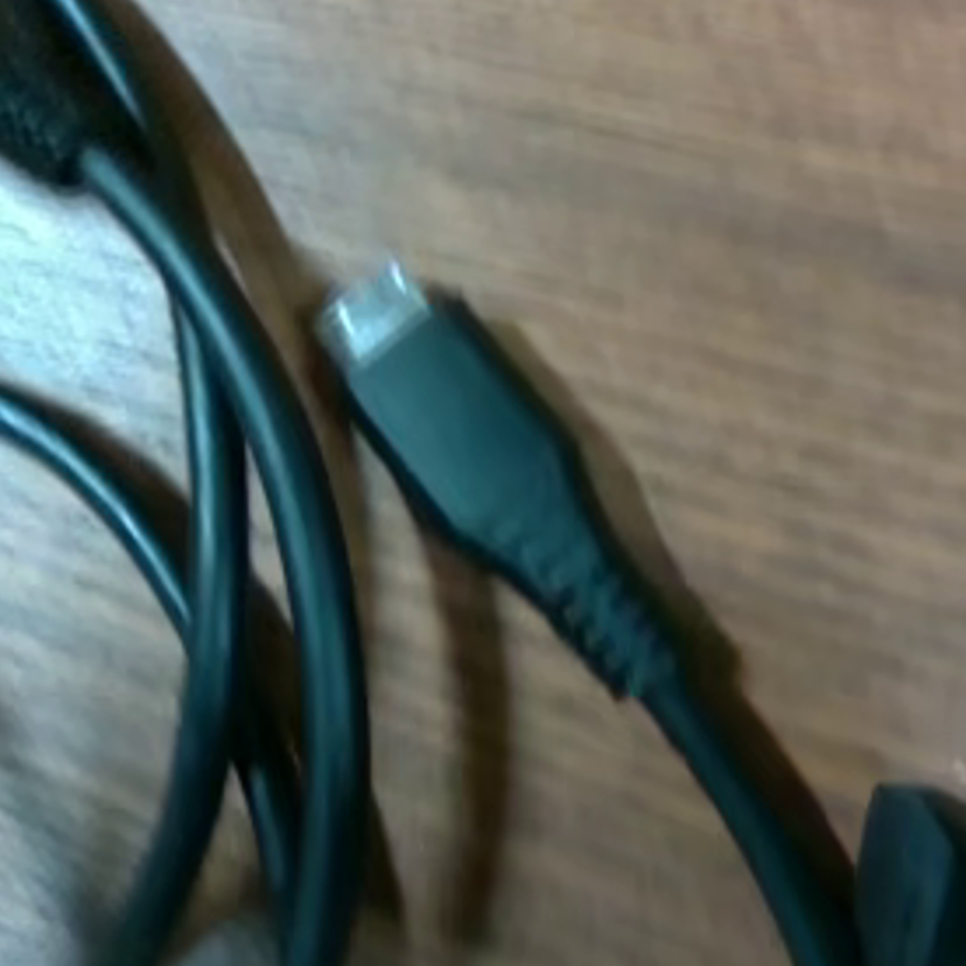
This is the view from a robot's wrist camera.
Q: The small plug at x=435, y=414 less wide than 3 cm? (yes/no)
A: yes
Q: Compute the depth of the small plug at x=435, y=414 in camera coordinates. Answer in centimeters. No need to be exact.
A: 10 cm
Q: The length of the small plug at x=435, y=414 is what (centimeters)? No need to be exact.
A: 5 cm
